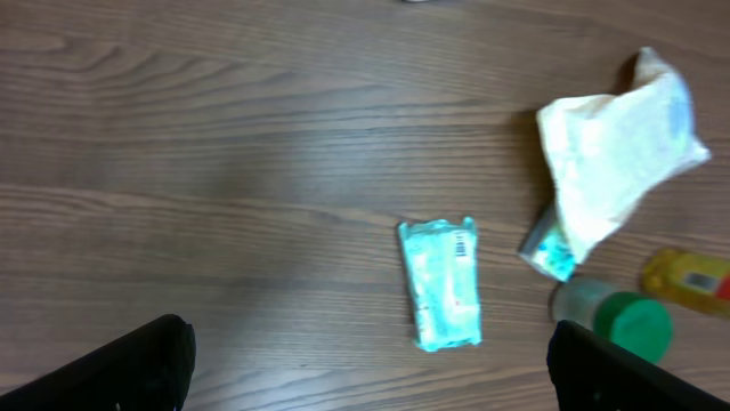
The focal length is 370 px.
Should the end effector go left or right so it's aligned with the bottle at pixel (627, 317)?
=> Right
Is the bottle at pixel (627, 317) still farther away than 30 cm along the line the tool tip is pointing? Answer yes or no.
=> No
Is the teal packet at pixel (437, 241) positioned to the left or right of the gripper in this frame?
=> Right
How far to go forward till I'm level with the teal packet at pixel (437, 241) in cm?
=> Roughly 23 cm
